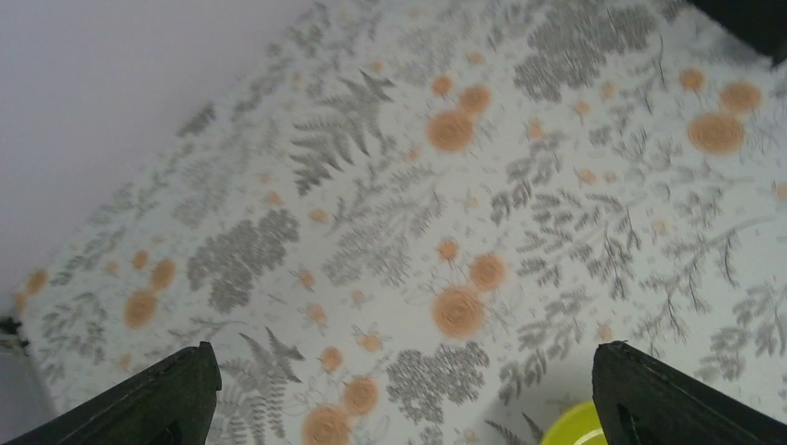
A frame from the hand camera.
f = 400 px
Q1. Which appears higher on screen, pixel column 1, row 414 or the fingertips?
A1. the fingertips

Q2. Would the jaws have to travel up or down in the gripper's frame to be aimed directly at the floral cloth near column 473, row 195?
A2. down

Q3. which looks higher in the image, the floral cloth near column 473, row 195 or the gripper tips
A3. the floral cloth near column 473, row 195

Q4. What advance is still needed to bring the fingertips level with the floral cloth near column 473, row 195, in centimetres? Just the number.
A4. 26.7

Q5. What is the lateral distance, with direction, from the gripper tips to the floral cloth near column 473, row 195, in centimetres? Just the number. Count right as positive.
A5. 6.5

